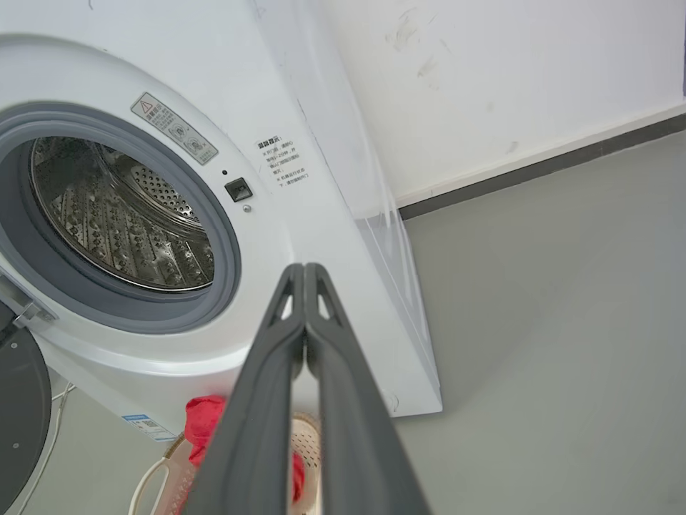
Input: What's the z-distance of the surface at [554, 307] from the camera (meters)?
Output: Roughly 0.674 m from the viewpoint.
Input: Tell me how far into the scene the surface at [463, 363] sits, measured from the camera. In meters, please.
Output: I'd say 0.658 m.
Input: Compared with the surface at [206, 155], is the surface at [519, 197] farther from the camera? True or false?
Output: True.
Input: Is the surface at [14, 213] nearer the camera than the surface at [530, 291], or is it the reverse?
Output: It looks like the surface at [14, 213] is nearer.
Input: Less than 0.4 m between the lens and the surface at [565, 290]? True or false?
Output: False.
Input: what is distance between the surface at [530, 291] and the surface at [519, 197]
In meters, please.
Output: Approximately 0.312 m.
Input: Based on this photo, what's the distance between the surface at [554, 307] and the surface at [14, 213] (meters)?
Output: About 0.869 m, straight-line.
